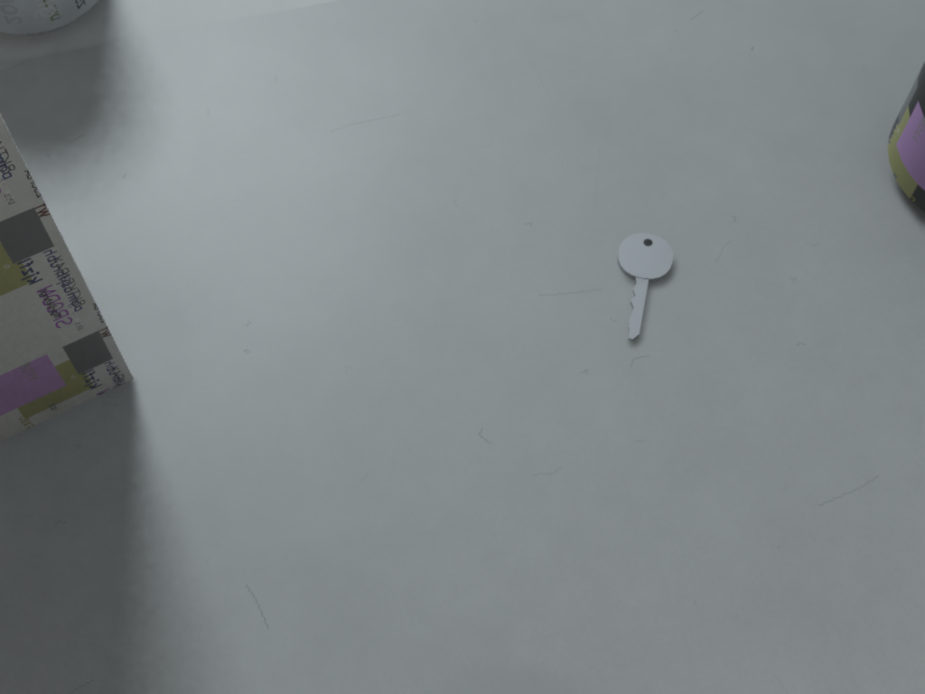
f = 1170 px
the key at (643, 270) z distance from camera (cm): 49.9
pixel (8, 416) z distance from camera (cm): 45.0
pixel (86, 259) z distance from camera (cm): 50.5
